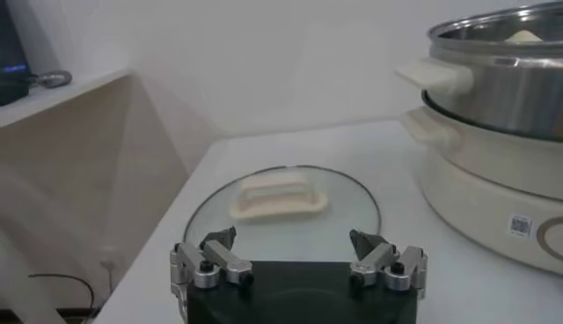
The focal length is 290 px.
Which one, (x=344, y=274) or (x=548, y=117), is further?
(x=548, y=117)

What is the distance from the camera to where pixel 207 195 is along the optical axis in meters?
0.518

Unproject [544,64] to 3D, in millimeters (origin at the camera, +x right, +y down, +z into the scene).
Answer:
(190, -72, 209)

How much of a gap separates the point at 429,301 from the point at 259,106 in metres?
0.524

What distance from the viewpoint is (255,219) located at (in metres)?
0.422

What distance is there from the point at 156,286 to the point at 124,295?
0.040m

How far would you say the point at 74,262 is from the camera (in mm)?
1037

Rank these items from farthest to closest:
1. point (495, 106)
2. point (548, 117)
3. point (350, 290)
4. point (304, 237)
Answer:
1. point (304, 237)
2. point (495, 106)
3. point (548, 117)
4. point (350, 290)

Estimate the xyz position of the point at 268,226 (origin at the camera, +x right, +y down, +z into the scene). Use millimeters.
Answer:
(-20, 89, 408)

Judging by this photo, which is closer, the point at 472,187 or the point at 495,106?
the point at 495,106

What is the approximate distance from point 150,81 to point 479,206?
690 millimetres

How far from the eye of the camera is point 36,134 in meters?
0.789

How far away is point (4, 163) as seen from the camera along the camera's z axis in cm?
85.1

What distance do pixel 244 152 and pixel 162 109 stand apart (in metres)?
0.253

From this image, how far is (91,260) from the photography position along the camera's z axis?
101.9 cm

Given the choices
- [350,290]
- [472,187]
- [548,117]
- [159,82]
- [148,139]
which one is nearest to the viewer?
[350,290]

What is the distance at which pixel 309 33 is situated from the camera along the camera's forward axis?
1.968ft

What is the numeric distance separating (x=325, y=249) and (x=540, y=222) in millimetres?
214

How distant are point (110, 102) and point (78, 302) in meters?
0.918

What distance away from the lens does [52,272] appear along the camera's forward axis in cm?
107.6

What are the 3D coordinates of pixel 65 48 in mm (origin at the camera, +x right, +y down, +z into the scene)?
(-510, -268, 670)

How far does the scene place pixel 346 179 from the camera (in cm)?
48.1
